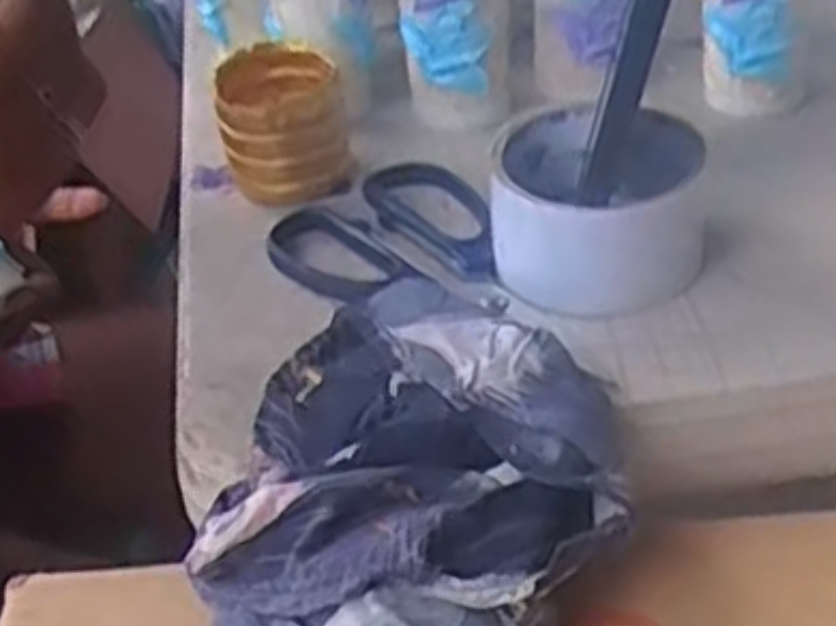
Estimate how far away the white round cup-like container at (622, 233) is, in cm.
49.9
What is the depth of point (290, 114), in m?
0.537
